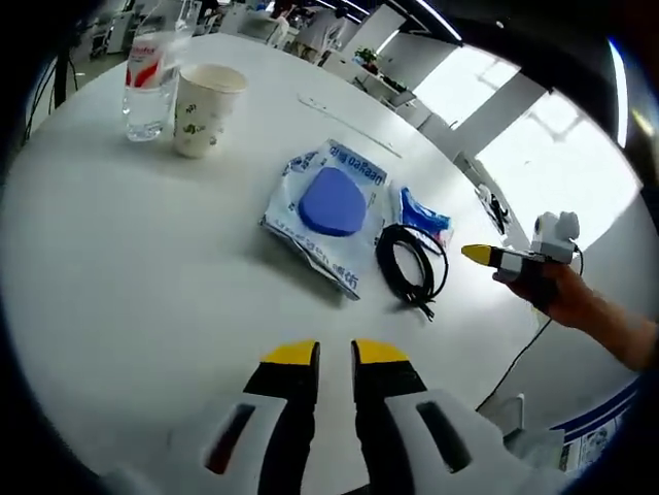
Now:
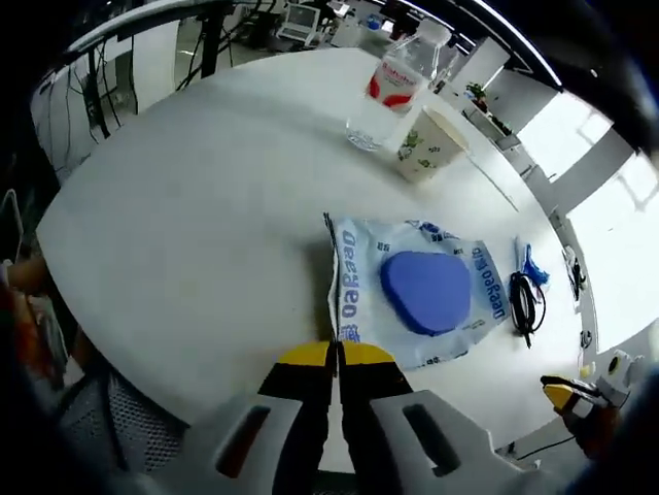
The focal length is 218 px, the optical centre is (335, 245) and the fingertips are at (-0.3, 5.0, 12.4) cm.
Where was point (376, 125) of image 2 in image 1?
[141, 111]
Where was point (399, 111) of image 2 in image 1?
[155, 86]
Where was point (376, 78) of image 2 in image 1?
[129, 65]
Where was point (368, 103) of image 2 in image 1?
[128, 94]
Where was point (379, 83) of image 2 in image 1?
[129, 68]
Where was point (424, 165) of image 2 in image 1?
[191, 131]
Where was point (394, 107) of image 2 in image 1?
[146, 84]
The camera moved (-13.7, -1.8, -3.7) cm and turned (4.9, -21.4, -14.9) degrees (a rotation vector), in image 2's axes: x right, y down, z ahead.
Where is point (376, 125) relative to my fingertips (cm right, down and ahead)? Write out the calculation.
Same point in image 1: (141, 111)
Lens distortion: too large to triangulate
Depth ≈ 20.8 cm
Right of the camera ≈ 4.4 cm
Down from the camera ≈ -13.1 cm
Offset = (right, down, depth) - fingertips = (4.4, -13.1, 20.8) - (-0.3, 5.0, 12.4) = (4.7, -18.1, 8.4) cm
If I closed now, would that point be between the fingertips? no
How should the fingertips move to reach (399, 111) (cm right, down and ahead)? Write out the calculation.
Same point in image 1: (155, 86)
Lens distortion: too large to triangulate
Depth ≈ 18.6 cm
Right of the camera ≈ 6.5 cm
Down from the camera ≈ -13.7 cm
Offset = (right, down, depth) - fingertips = (6.5, -13.7, 18.6) - (-0.3, 5.0, 12.4) = (6.8, -18.7, 6.2) cm
If I closed now, would that point be between the fingertips? no
